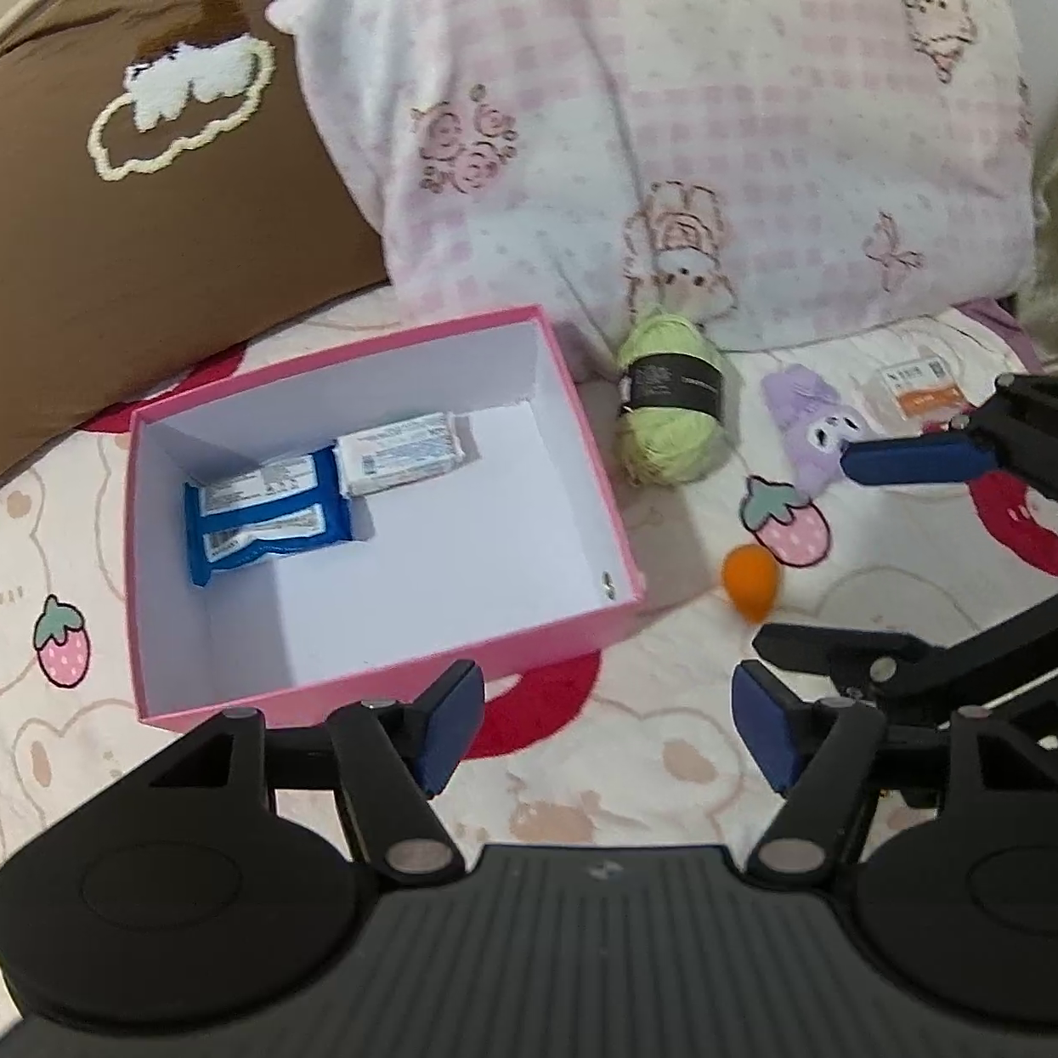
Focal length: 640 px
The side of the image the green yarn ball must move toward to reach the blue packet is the left.
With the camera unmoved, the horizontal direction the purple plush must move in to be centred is left.
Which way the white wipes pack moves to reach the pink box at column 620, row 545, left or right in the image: right.
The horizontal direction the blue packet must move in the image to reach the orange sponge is right.
